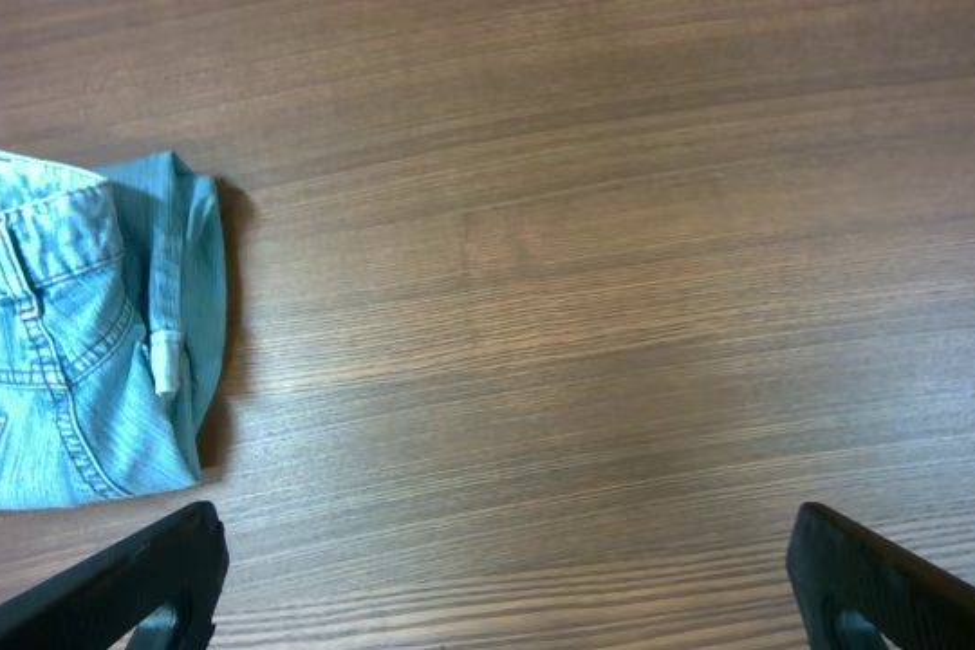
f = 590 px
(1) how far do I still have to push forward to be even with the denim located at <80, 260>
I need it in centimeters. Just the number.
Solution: 20.3
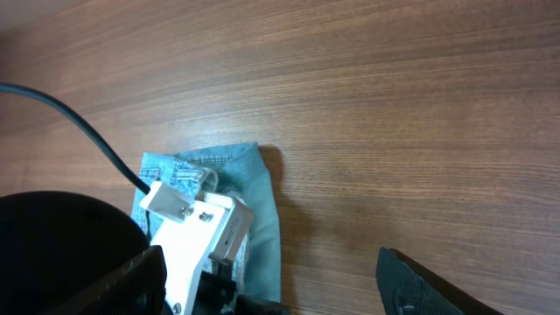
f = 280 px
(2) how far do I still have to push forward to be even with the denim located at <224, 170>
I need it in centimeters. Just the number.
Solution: 23.9
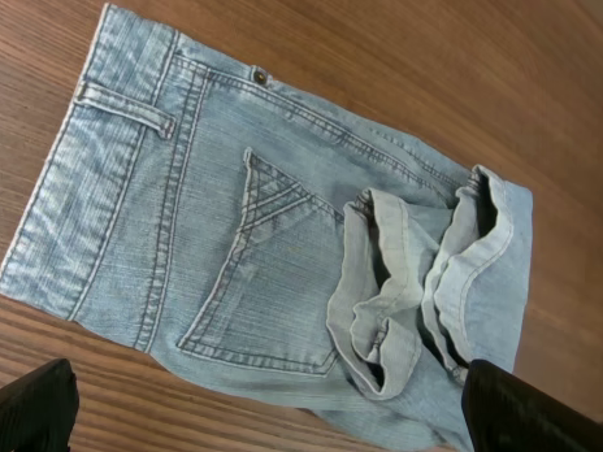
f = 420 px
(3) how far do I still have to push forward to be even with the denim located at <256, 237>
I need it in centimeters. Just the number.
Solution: 17.2
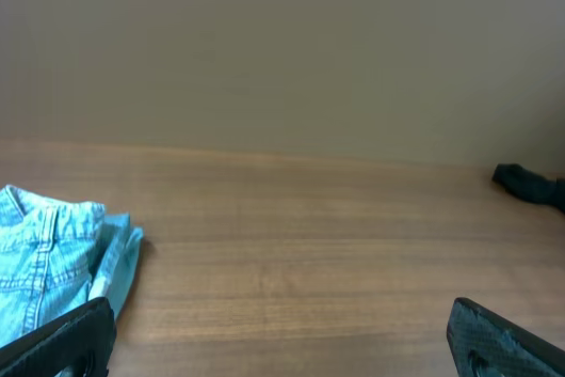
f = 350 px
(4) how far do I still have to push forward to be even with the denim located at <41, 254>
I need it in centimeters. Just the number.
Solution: 18.2
